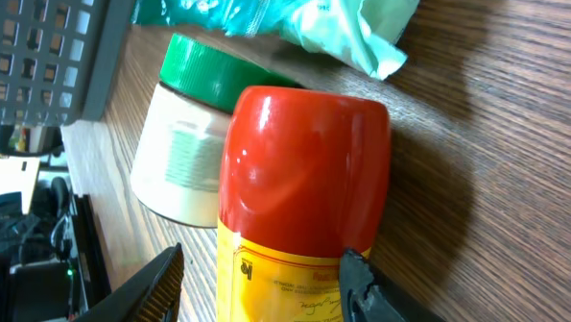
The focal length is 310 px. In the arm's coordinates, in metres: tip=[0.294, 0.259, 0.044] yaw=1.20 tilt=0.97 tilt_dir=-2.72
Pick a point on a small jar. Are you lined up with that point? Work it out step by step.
Small jar: pixel (204, 77)
Where the gripper would land, going straight down: (279, 259)
Offset right in the image ≈ -0.033 m
Offset up in the image ≈ 0.070 m
Image right, in the arm's axes = (cos(yaw), sin(yaw)) = (cos(1.20), sin(1.20)) = (0.362, 0.932)
Image up, in the arm's axes = (-sin(yaw), cos(yaw)) = (-0.932, 0.362)
Move = offset right * image right + offset up * image up = -0.033 * (0.362, 0.932) + 0.070 * (-0.932, 0.362) = (-0.077, -0.005) m
Goal = tip + move = (0.294, 0.259) + (-0.077, -0.005) = (0.217, 0.254) m
Distance to move = sqrt((-0.077)^2 + (-0.005)^2) = 0.077 m
Lined up (within 0.02 m)? 0.077 >= 0.02, so no
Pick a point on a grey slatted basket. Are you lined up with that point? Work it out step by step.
Grey slatted basket: pixel (36, 20)
Where the gripper would land, going straight down: (279, 259)
Offset right in the image ≈ -0.343 m
Offset up in the image ≈ 0.225 m
Image right, in the arm's axes = (cos(yaw), sin(yaw)) = (cos(1.20), sin(1.20)) = (0.362, 0.932)
Image up, in the arm's axes = (-sin(yaw), cos(yaw)) = (-0.932, 0.362)
Move = offset right * image right + offset up * image up = -0.343 * (0.362, 0.932) + 0.225 * (-0.932, 0.362) = (-0.334, -0.238) m
Goal = tip + move = (0.294, 0.259) + (-0.334, -0.238) = (-0.040, 0.021) m
Distance to move = sqrt((-0.334)^2 + (-0.238)^2) = 0.410 m
Lined up (within 0.02 m)? 0.410 >= 0.02, so no
